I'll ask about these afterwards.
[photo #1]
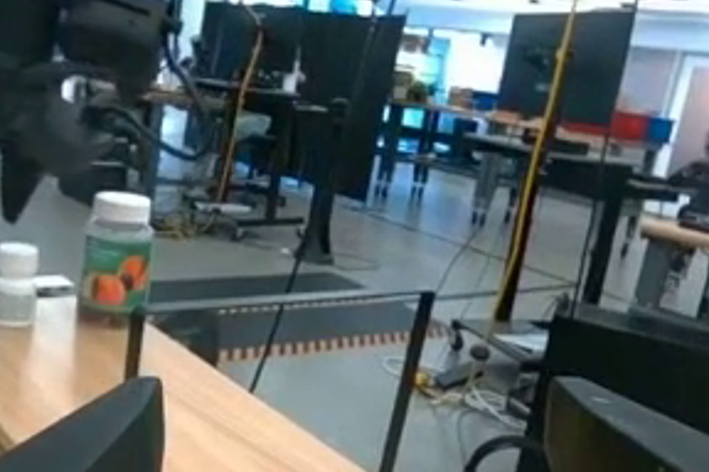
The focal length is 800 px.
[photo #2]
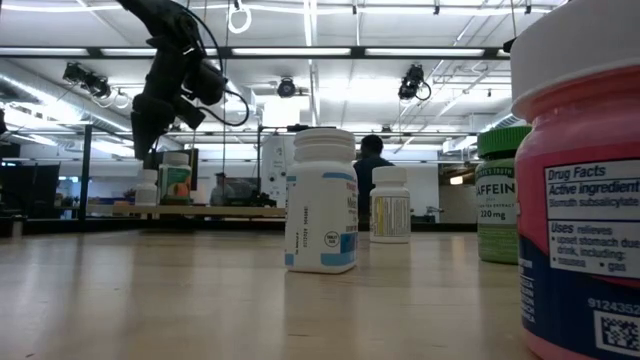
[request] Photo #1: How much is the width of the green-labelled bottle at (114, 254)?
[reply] 2.3 inches.
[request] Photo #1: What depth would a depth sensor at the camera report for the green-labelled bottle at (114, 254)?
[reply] 27.9 inches.
